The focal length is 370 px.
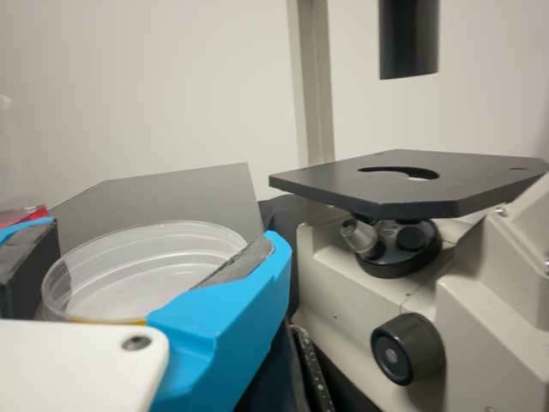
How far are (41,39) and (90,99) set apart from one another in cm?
16.8

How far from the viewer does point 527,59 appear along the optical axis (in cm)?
80.5

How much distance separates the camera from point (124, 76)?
2.964ft

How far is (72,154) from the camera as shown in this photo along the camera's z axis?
96.4 centimetres

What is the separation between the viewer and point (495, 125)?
85.3cm

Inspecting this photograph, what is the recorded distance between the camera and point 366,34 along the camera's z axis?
80.9cm

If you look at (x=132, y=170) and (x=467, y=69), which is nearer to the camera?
(x=467, y=69)

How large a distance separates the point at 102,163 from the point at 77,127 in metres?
0.103

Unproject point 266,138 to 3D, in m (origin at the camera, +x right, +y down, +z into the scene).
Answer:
(-0.022, -0.166, 0.931)

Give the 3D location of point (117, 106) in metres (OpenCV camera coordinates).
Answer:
(-0.388, -0.243, 0.924)

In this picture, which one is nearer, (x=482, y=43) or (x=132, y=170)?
(x=482, y=43)

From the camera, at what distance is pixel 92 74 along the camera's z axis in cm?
90.7

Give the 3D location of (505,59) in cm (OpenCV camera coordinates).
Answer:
(49.5, -31.3, 81.1)

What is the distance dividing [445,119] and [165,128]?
0.663 metres

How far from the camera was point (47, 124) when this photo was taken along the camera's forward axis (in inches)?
37.15

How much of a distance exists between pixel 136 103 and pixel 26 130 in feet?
0.965

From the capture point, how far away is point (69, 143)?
0.956 m

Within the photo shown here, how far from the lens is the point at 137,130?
36.92 inches

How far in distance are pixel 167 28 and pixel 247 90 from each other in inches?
8.87

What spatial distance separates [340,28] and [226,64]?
27.3 centimetres
